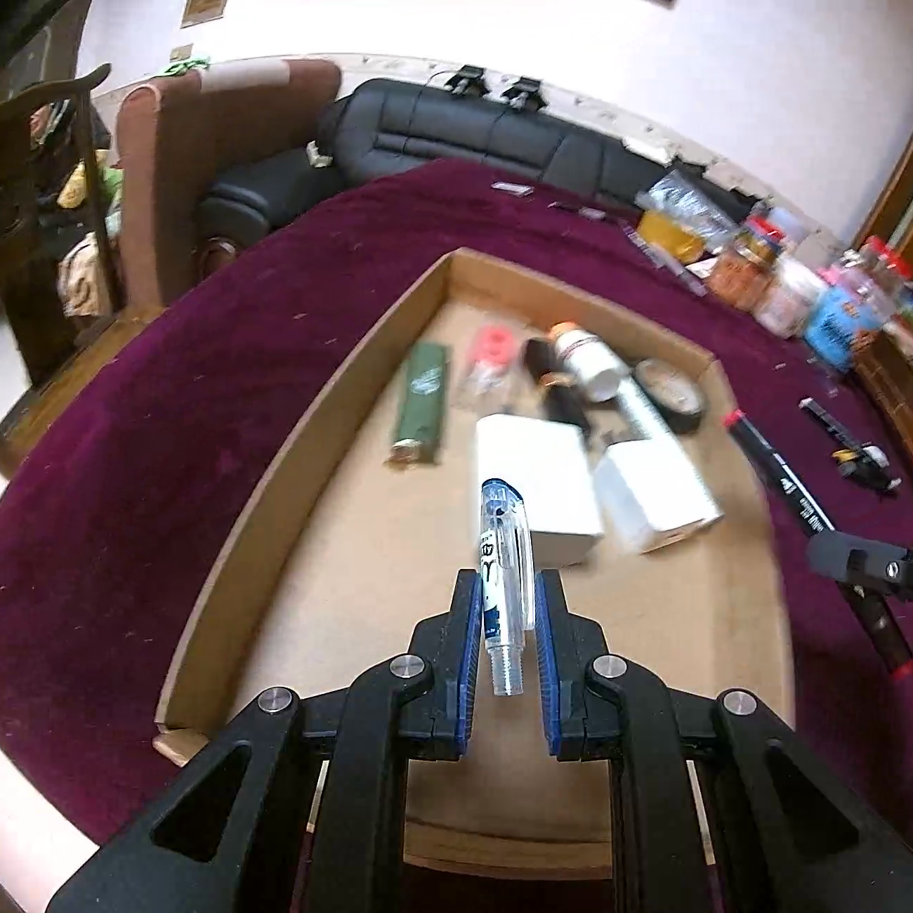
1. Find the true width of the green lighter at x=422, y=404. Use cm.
approx. 2 cm
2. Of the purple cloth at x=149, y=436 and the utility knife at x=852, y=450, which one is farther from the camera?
the utility knife
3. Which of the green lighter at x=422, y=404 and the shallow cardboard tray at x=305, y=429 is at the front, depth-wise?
the shallow cardboard tray
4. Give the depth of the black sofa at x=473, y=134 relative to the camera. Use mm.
approx. 1096 mm
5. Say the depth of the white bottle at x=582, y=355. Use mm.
approx. 231 mm
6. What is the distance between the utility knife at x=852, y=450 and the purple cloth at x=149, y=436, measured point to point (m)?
approx. 0.56 m
